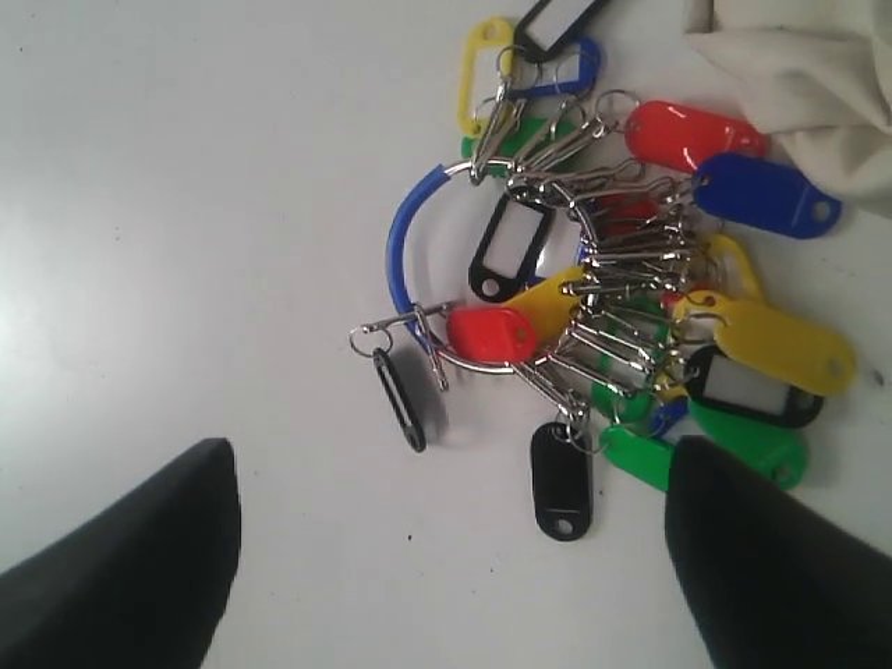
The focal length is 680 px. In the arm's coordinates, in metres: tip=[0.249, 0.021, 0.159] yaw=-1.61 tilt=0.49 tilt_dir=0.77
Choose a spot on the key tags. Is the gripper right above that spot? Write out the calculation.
Key tags: at (613, 308)
Where the gripper would land: (586, 381)
Gap right in the picture ≈ 0.009 m
Gap up in the picture ≈ 0.026 m
Picture right, in the arm's axes = (cos(yaw), sin(yaw)) = (cos(-1.61), sin(-1.61)) = (-0.039, -0.999)
Picture up, in the arm's axes = (-sin(yaw), cos(yaw)) = (0.999, -0.039)
Move = gap right × picture right + gap up × picture up = 0.009 × (-0.039, -0.999) + 0.026 × (0.999, -0.039) = (0.026, -0.010) m
Target = tip + move = (0.249, 0.021) + (0.026, -0.010) = (0.275, 0.011) m
Distance to move = √(0.026² + (-0.010)²) = 0.028 m
Lined up (within 0.02 m)? 0.028 ≥ 0.02, so no
